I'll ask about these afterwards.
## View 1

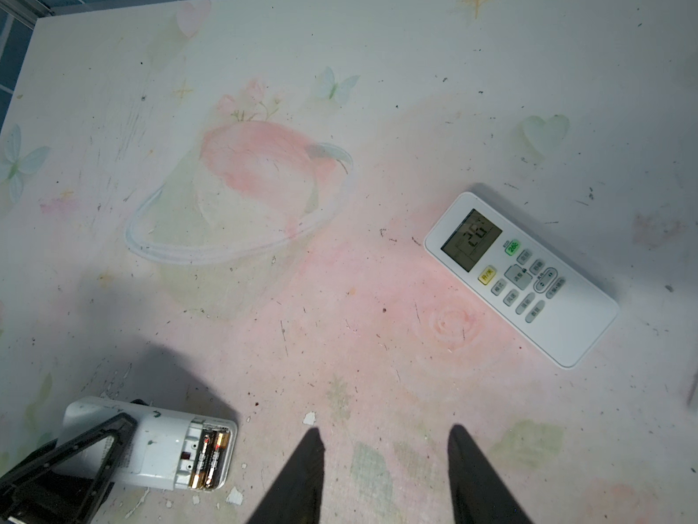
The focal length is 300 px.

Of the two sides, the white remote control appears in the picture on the right.
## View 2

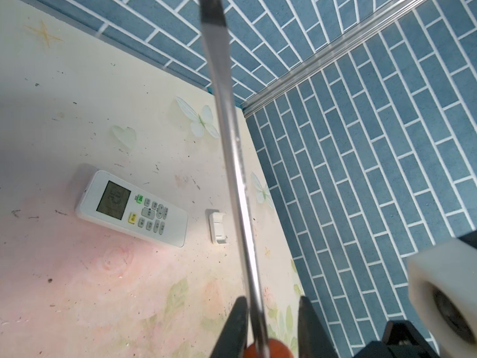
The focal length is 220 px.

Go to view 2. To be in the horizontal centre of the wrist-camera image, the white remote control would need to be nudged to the right.
